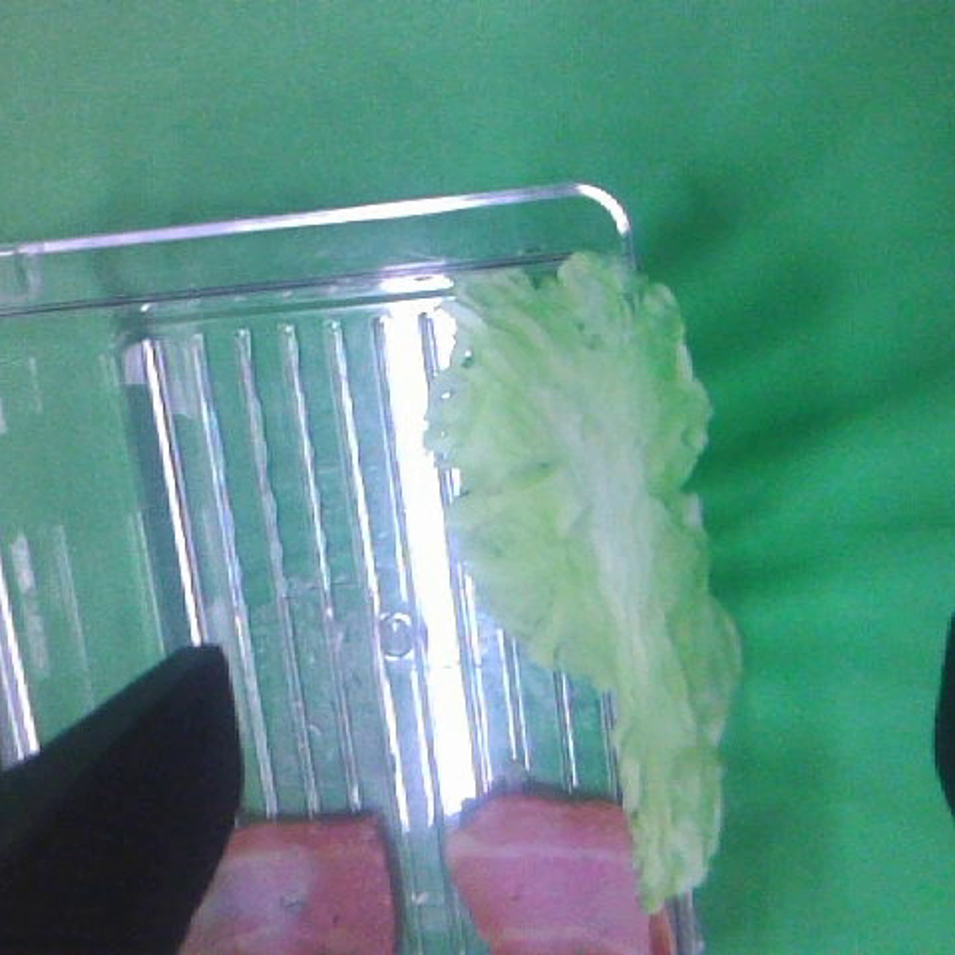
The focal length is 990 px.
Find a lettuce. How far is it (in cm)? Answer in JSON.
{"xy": [566, 408], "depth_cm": 18.1}
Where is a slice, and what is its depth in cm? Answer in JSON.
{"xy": [540, 864], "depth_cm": 23.6}
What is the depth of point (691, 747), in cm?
14.2
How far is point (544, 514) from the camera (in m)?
0.207
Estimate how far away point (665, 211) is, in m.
0.214
